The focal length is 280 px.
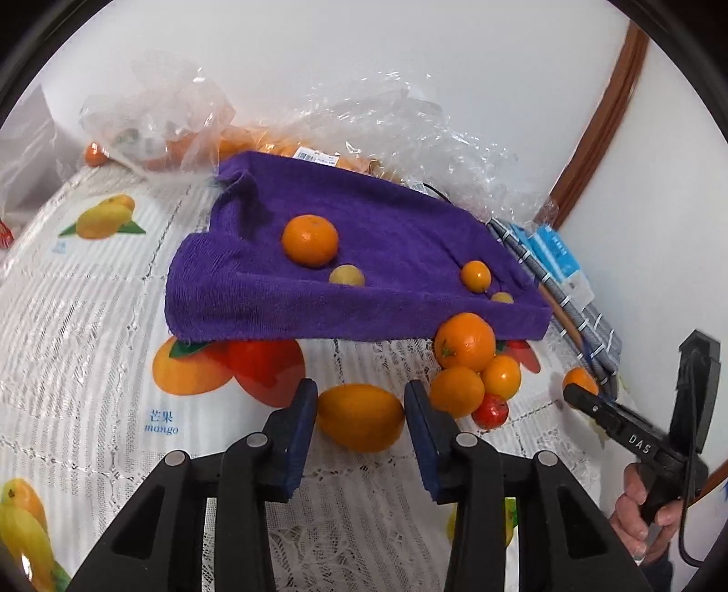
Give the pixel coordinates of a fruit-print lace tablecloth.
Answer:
(91, 319)

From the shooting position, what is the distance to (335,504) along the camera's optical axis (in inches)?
4.09

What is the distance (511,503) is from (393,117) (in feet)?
1.65

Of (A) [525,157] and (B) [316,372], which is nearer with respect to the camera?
(B) [316,372]

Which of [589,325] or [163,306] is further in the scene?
[589,325]

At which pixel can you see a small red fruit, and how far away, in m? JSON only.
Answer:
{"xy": [490, 411], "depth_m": 0.158}

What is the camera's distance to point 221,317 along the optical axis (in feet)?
0.41

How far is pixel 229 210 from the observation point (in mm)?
156

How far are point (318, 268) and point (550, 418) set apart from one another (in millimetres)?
240

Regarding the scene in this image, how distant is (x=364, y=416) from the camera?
0.364ft

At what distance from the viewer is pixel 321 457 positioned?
0.12 meters

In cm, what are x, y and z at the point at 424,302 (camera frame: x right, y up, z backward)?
(4.0, 0.8, -17.2)

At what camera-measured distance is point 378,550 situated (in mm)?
92

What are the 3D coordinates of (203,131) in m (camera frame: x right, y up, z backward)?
(-0.123, 0.145, -0.160)

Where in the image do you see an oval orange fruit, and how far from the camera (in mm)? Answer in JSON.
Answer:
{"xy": [360, 417], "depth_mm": 111}

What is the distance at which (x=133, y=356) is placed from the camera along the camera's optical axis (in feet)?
0.35

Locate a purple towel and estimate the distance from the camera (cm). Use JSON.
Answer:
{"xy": [364, 255], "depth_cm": 24.2}

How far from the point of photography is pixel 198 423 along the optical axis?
104 millimetres

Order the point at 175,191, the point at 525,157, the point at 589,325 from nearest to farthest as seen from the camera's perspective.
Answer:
the point at 175,191 → the point at 589,325 → the point at 525,157

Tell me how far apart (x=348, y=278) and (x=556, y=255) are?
416 mm

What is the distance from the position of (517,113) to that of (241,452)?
0.68 m
